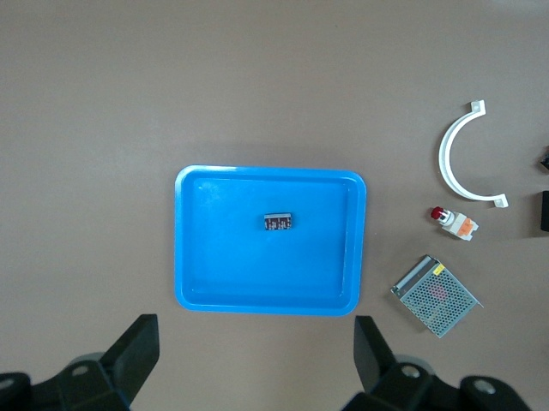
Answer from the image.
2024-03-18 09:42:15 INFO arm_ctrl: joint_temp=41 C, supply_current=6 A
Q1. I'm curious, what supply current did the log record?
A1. 6 A

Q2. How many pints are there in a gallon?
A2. 8 pints

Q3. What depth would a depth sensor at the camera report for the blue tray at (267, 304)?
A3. Roughly 61.5cm.

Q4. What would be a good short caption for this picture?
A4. Robot gripper above a tabletop with assorted parts

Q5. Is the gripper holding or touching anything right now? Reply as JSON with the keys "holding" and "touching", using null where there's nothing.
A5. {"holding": null, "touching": null}

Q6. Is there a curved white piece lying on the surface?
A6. Yes, there is.

